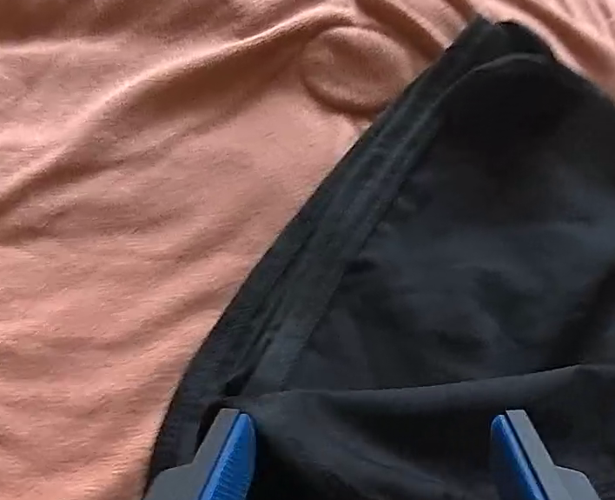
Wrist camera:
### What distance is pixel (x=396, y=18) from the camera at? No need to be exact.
I'd say 27 cm.

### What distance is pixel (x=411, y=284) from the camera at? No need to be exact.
I'd say 20 cm.

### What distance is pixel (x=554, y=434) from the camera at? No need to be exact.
I'd say 17 cm.

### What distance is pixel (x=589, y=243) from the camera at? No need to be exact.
I'd say 23 cm.

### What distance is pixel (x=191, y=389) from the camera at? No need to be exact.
I'd say 17 cm.

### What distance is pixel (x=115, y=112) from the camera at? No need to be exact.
I'd say 22 cm.

